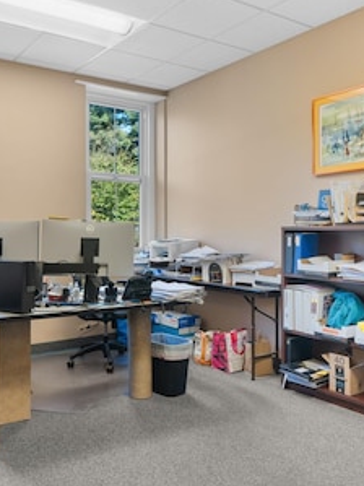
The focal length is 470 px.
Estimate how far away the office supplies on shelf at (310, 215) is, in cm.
351.5
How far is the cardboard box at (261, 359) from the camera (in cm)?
402.7
